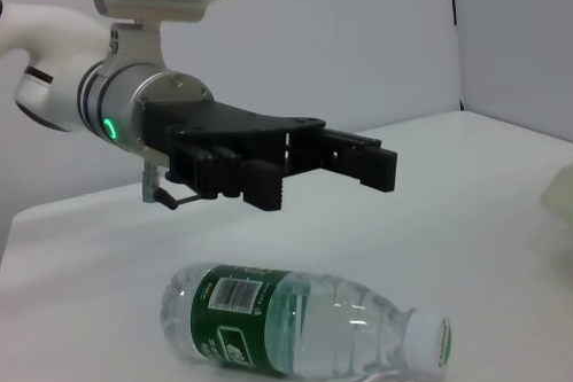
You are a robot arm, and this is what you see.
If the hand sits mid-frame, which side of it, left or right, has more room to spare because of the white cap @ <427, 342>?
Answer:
left
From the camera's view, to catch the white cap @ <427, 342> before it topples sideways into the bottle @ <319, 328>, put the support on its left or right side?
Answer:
left
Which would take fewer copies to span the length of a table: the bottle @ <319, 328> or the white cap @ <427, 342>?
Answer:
the bottle
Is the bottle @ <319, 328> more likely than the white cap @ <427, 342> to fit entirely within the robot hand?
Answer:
no
